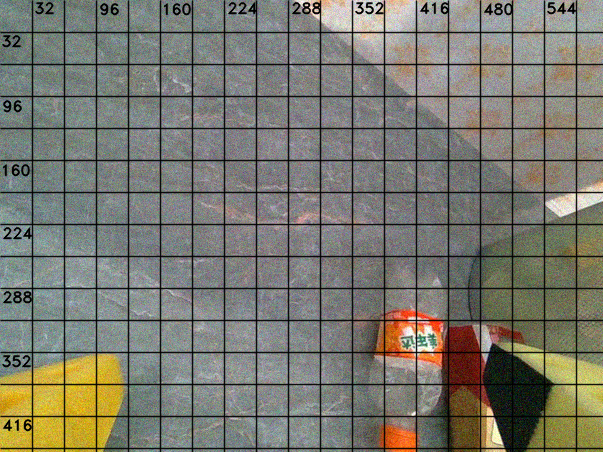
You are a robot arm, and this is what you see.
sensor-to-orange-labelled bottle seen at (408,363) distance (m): 0.309
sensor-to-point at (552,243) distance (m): 0.389
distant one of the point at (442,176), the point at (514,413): point at (442,176)
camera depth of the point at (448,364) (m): 0.378
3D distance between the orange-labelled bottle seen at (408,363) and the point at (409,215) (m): 0.192
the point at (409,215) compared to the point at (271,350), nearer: point at (271,350)
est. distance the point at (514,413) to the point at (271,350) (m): 0.244
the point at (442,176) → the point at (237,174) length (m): 0.301
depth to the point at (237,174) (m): 0.343
